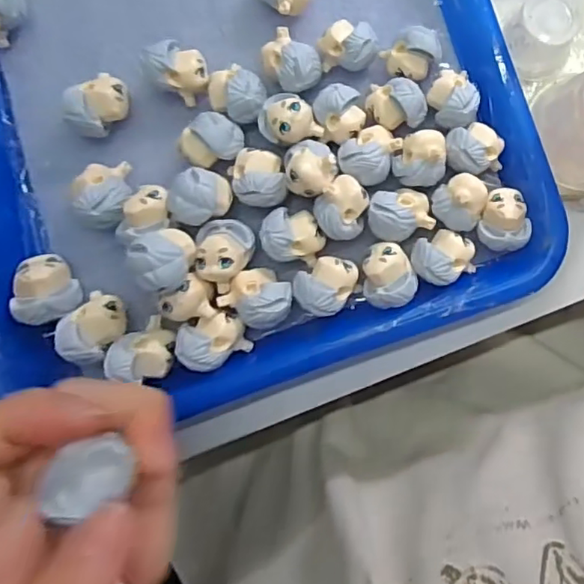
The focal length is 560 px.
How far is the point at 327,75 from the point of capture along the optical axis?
25.7cm

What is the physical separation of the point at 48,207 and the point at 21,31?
0.09m

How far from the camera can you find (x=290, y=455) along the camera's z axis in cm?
37.6

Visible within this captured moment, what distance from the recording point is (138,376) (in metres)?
0.27

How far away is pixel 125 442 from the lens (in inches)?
8.10

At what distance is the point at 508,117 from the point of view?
0.23 meters

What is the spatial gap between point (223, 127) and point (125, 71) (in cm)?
6.5

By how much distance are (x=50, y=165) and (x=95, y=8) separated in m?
0.08

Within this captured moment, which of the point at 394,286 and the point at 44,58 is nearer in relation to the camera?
the point at 394,286

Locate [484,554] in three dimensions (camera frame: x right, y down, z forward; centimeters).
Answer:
(8.1, 10.2, 24.3)

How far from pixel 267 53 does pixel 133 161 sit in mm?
80

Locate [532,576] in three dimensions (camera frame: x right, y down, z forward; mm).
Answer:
(92, 103, 223)

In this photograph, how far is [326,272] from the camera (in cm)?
24.9

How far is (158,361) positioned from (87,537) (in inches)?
3.31

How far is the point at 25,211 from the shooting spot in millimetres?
290

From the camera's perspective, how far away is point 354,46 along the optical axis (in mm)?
237

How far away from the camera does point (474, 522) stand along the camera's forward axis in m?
0.26

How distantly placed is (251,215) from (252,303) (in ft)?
0.15

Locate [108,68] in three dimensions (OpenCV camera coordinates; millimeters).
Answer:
(-83, -108, 276)
